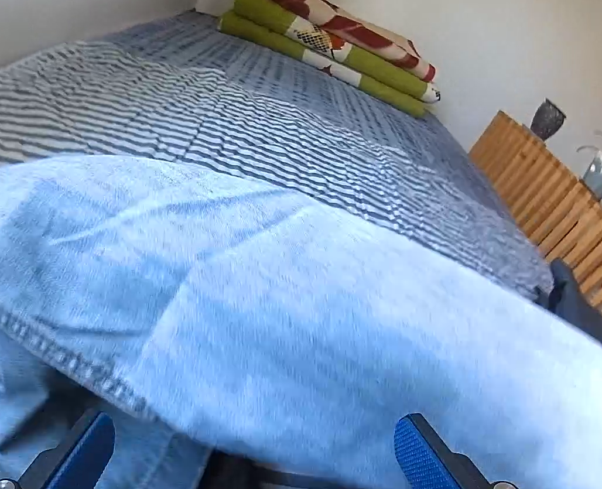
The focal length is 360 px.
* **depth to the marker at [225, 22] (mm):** not in this picture
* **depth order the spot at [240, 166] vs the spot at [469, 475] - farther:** spot at [240, 166]
